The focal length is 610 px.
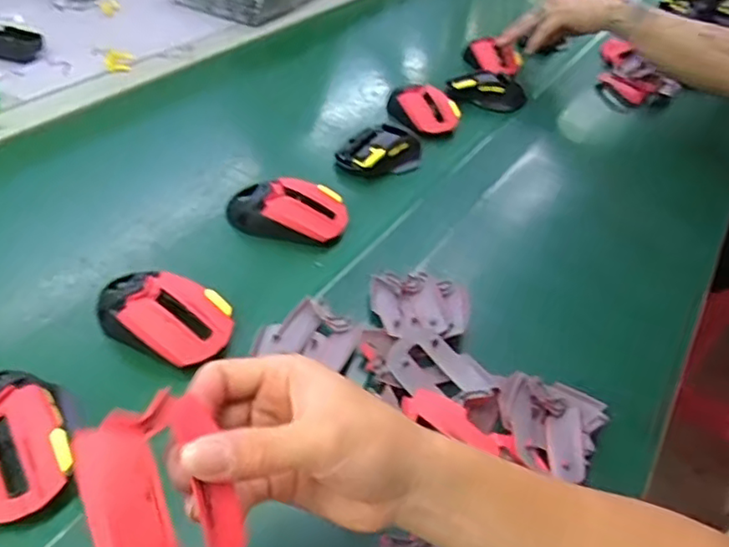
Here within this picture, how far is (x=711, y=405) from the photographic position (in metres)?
1.21

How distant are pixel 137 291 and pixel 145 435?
9.49 inches

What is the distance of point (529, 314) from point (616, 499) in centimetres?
23.4

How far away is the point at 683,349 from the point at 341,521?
39.8 centimetres

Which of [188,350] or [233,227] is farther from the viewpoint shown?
[233,227]

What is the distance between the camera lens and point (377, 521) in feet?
1.01

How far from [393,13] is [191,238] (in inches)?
36.71

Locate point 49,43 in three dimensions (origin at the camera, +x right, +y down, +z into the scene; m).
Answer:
(-0.407, -0.297, 0.808)

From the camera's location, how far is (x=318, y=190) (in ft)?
1.98

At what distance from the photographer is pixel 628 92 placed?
2.986 ft

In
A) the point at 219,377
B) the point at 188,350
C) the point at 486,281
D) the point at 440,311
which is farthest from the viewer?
the point at 486,281

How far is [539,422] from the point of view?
0.47 m

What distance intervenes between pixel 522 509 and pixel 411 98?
0.57 metres

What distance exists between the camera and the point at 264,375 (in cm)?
30.4

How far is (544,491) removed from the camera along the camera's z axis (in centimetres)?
32.6

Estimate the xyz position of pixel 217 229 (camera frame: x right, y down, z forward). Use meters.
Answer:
(-0.142, -0.043, 0.600)

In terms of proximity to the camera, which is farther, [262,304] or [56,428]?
[262,304]

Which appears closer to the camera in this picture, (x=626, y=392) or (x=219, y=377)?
(x=219, y=377)

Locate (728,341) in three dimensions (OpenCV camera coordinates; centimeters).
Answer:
(84.9, 15.9, 139.6)

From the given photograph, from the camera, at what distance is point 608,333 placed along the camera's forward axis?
0.57 meters

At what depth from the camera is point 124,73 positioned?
79.4cm

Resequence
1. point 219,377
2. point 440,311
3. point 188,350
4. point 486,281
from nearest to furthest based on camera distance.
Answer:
point 219,377 → point 188,350 → point 440,311 → point 486,281

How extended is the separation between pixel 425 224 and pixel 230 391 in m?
0.36
